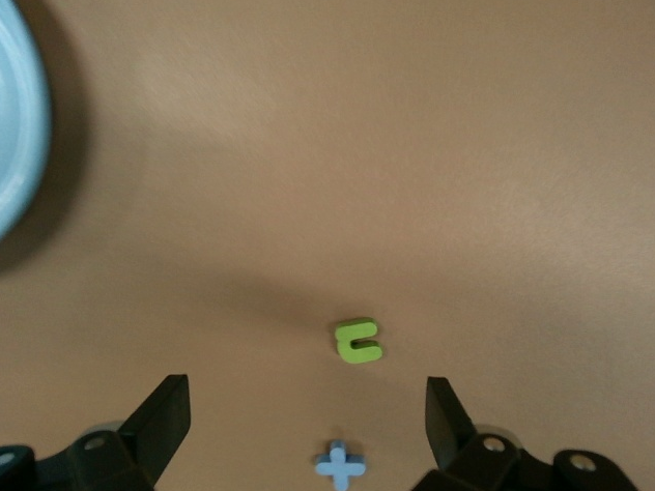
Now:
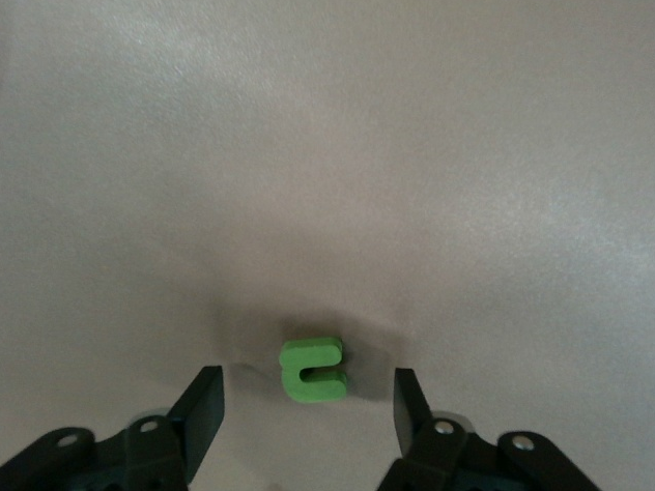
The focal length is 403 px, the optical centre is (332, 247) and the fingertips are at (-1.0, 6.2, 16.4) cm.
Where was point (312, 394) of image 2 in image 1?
[358, 356]
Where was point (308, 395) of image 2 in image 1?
[354, 357]
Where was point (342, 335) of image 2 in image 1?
[376, 315]
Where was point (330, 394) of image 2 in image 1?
[370, 356]
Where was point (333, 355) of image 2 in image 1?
[371, 329]
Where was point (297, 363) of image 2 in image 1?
[347, 336]
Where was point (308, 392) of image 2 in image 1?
[355, 355]
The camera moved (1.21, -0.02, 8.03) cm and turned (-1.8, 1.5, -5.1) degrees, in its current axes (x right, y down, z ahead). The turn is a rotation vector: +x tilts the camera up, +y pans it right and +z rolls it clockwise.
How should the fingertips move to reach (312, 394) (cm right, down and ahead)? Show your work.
Same point in image 1: (358, 356)
Lens distortion: small
Corrected for the turn = (358, 356) rotated by (1.8, -1.5, 5.1) degrees = (338, 344)
Disparity in y = 344 - 394 = -50 px
Pixels from centre = 344 - 247 = 97 px
Depth = (focal length * move down - pixels from centre * move ahead) / disparity = (403 * (-0.02) - 97 * 8.03) / (-50) = (-8.06 - 778.91) / (-50) = -786.97 / (-50) = 15.7 cm
Right of the camera = (x - centre x) * depth / focal length = (312 - 332) * 15.7 / 403 = -0.8 cm
Down from the camera = (y - centre y) * depth / focal length = (394 - 247) * 15.7 / 403 = 5.7 cm
From the fingertips = (right, down, depth) - fingertips = (-0.8, 5.7, 15.7) - (-1.0, 6.2, 16.4) = (0.2, -0.5, -0.7) cm
Between the fingers? yes
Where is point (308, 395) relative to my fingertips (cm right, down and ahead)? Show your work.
Same point in image 1: (354, 357)
Lens distortion: small
Corrected for the turn = (354, 357) rotated by (1.8, -1.5, 5.1) degrees = (334, 344)
Disparity in y = 344 - 395 = -51 px
Pixels from centre = 344 - 247 = 97 px
Depth = (focal length * move down - pixels from centre * move ahead) / disparity = (403 * (-0.02) - 97 * 8.03) / (-51) = (-8.06 - 778.91) / (-51) = -786.97 / (-51) = 15.4 cm
Right of the camera = (x - centre x) * depth / focal length = (308 - 332) * 15.4 / 403 = -0.9 cm
Down from the camera = (y - centre y) * depth / focal length = (395 - 247) * 15.4 / 403 = 5.7 cm
From the fingertips = (right, down, depth) - fingertips = (-0.9, 5.7, 15.4) - (-1.0, 6.2, 16.4) = (0.1, -0.5, -1.0) cm
Between the fingers? yes
